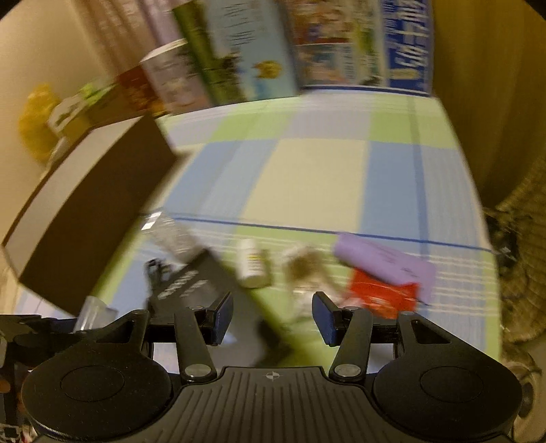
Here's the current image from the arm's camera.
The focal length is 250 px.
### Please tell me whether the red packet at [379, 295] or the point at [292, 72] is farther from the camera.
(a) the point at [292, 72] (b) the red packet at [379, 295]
a

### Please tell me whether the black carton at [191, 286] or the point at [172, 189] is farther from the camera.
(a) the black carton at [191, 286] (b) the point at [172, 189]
b

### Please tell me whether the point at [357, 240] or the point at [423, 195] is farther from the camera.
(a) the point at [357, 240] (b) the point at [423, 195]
b

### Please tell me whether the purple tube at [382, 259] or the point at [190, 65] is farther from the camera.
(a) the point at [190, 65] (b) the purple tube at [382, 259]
a

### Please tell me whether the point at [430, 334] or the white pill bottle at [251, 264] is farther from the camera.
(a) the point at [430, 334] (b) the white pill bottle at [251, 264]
b

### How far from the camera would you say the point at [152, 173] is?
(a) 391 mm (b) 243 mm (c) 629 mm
a

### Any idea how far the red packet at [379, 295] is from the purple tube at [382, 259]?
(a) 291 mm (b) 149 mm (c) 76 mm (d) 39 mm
d

